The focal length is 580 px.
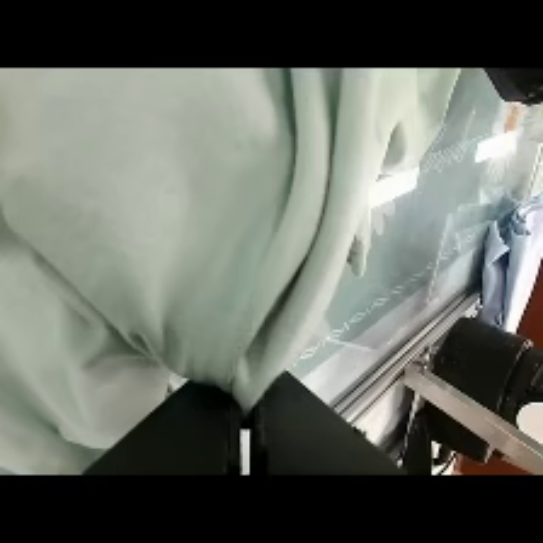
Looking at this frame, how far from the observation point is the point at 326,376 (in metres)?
0.435

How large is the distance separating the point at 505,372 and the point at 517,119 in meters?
0.277

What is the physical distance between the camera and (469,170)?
555 mm

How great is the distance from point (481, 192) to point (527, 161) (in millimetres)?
169

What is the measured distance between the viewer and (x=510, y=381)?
56.2cm

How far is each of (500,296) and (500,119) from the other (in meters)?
0.215

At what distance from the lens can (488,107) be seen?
0.545m

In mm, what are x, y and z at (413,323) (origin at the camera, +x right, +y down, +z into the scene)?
(155, 41, 562)

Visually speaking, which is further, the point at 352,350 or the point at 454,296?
the point at 454,296

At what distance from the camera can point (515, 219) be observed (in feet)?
2.218

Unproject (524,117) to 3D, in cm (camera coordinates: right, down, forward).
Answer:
(30.7, -18.4, 65.6)

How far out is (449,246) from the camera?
0.581 m

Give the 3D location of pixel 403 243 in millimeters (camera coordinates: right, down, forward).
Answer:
(123, -31, 477)

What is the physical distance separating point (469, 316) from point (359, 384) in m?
0.239

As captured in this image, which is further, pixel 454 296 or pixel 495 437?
pixel 454 296

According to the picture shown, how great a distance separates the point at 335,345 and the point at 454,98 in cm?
22.2

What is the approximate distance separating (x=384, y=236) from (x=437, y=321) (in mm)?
215

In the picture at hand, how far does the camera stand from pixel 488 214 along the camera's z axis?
2.161 feet

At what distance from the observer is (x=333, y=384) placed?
17.73 inches

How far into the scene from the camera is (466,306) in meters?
0.665

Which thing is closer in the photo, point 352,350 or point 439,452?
point 352,350
